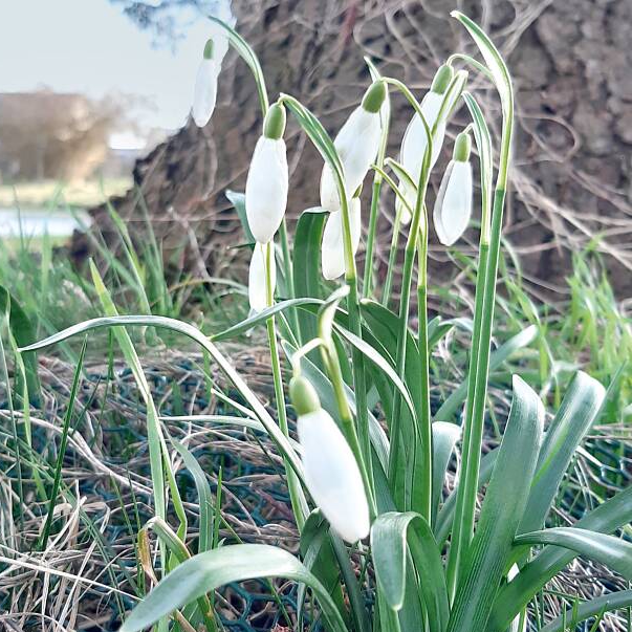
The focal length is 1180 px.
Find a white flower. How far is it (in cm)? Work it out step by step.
Location: (419, 138)
Edges: (402, 222), (444, 65)
Size in pixels = sqrt((444 - 402)**2 + (222 - 65)**2) = 163 px
Actual size ~ 3.5 cm
Distance = focal length * actual size / size in pixels = 1180 * 3.5 / 163 = 25.3 cm
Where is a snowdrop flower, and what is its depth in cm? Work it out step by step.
Location: (330, 464)
Edges: (295, 376), (355, 540)
Size in pixels = sqrt((355 - 295)**2 + (540 - 376)**2) = 175 px
Actual size ~ 2.8 cm
Distance = focal length * actual size / size in pixels = 1180 * 2.8 / 175 = 18.9 cm
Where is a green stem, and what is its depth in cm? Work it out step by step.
Location: (477, 397)
Edges: (452, 592), (502, 168)
Size in pixels = sqrt((502 - 452)**2 + (592 - 168)**2) = 427 px
Actual size ~ 9.0 cm
Distance = focal length * actual size / size in pixels = 1180 * 9.0 / 427 = 24.9 cm
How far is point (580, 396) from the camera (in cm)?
27.5
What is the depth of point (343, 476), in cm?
19.1
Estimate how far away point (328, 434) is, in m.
0.19
